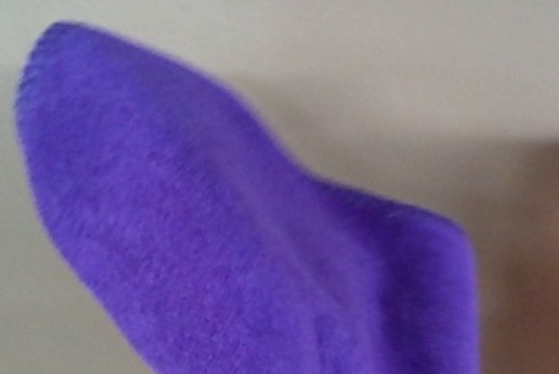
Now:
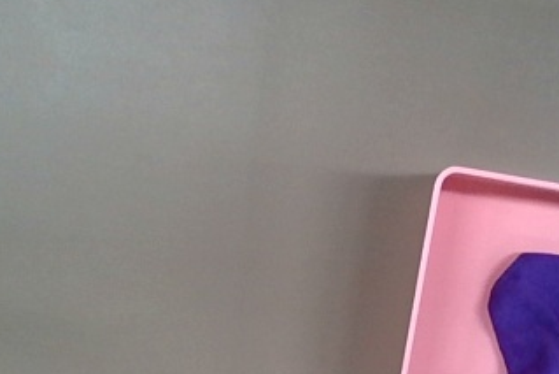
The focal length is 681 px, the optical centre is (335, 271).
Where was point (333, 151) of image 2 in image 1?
[452, 102]
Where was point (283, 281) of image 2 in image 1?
hidden
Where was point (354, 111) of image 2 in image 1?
[494, 15]
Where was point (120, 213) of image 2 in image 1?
[41, 254]
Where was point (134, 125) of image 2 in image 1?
hidden
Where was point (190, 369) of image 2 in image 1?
out of view
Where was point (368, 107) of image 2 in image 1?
[522, 6]
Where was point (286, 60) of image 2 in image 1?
out of view
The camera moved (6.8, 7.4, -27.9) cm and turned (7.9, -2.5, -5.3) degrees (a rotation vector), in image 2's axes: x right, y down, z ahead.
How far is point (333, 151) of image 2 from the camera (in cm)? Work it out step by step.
Same point in image 1: (452, 102)
Lens distortion: small
Without the rotation = (452, 102) rotated by (-7.9, 2.5, 5.3) degrees = (490, 210)
Parallax in x = 490 - 333 = 157 px
Pixels from centre = 490 - 335 = 155 px
Depth = (focal length * move right - pixels from centre * move ahead) / parallax = (681 * 6.8 - 155 * (-27.9)) / 157 = (4630.8 - (-4324.5)) / 157 = 8955.3 / 157 = 57.0 cm
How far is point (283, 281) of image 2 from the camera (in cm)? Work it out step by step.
Same point in image 1: hidden, so can't triangulate
Estimated depth: about 59.2 cm
